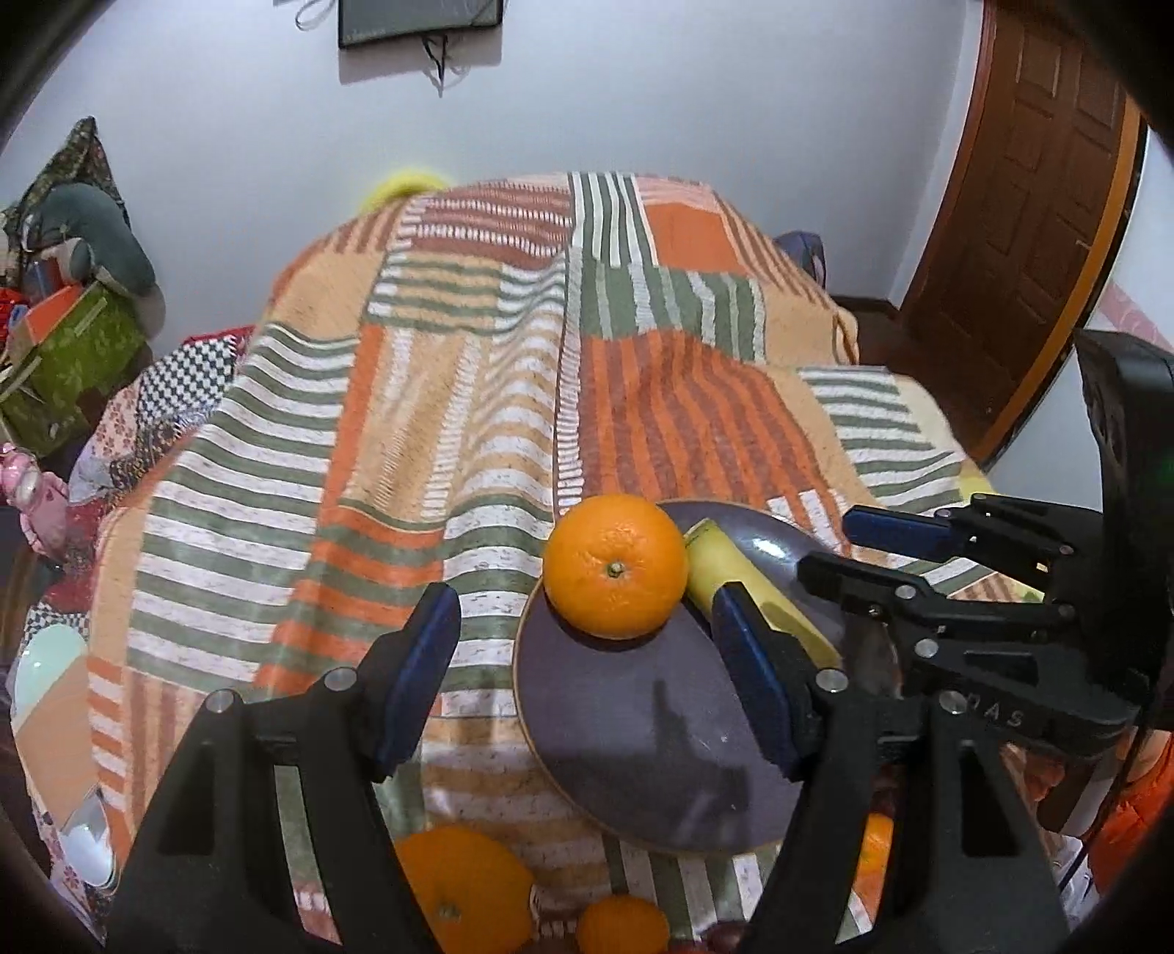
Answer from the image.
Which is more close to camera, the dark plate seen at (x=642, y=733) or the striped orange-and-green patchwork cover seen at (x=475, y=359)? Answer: The dark plate
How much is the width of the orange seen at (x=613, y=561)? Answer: 6.6 centimeters
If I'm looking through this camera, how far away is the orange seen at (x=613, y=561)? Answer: 18.9 centimeters
